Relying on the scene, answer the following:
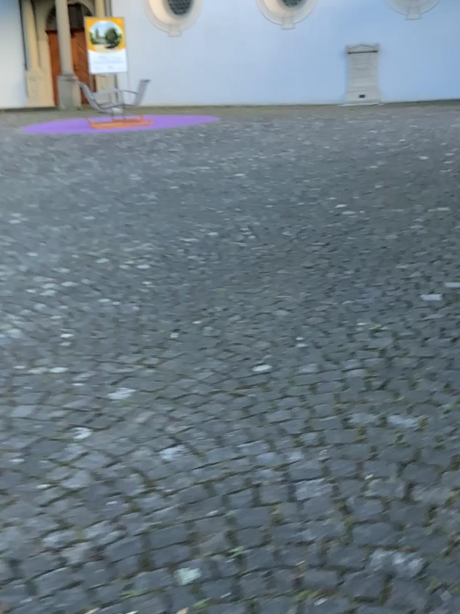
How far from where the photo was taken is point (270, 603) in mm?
1876

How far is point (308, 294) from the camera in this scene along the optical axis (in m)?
4.26

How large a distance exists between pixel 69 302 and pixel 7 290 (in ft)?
1.69

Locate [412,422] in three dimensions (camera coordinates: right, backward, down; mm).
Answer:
(605, -2735, 381)

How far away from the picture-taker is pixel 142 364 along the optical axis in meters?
3.43

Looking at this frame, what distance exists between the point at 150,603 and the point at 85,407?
1.22m

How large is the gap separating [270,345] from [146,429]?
905mm

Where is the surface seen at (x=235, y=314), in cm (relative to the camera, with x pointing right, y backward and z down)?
(3, -403, 4)

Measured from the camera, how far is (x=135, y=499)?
2374 mm

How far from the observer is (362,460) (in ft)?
8.19

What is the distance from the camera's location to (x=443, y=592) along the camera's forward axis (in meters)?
1.88

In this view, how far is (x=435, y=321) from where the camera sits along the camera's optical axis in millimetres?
3692

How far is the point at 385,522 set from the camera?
217 cm

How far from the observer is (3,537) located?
87.7 inches

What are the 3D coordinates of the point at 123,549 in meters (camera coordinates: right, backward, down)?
(-0.27, -2.13, 0.61)
